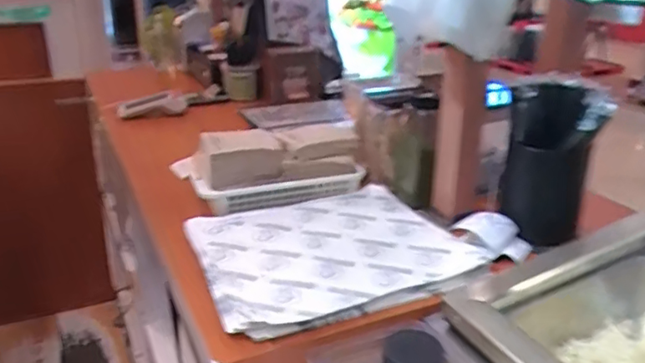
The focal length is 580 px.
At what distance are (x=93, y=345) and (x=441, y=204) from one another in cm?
164.3

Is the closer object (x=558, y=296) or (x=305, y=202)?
(x=558, y=296)

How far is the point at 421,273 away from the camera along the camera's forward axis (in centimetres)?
81.9

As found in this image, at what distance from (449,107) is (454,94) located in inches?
1.03

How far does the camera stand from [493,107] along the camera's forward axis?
0.922 m

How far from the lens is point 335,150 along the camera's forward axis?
1.070m

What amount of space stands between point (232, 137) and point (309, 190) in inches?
6.82

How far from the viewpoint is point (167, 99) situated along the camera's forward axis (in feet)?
5.235

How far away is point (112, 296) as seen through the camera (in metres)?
2.596

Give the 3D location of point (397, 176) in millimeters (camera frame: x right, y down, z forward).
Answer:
(141, -9, 1097)

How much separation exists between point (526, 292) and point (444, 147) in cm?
29.2

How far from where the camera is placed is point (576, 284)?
798 mm

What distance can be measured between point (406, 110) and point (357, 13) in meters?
1.702

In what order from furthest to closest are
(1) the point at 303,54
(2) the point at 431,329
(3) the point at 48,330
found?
(3) the point at 48,330 > (1) the point at 303,54 > (2) the point at 431,329

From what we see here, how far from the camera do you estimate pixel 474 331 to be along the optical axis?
683 mm

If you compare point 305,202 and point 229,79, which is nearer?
point 305,202

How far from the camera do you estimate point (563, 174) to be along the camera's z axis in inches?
34.05

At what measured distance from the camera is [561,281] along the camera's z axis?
2.564 ft

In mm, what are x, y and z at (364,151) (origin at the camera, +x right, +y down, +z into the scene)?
(79, -55, 1090)

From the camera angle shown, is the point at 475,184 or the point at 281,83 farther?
the point at 281,83

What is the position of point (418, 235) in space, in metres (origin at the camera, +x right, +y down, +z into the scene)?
(0.152, 0.085, 0.916)

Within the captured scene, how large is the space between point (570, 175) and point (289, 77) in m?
0.961

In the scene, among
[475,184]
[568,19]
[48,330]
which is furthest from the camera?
[48,330]
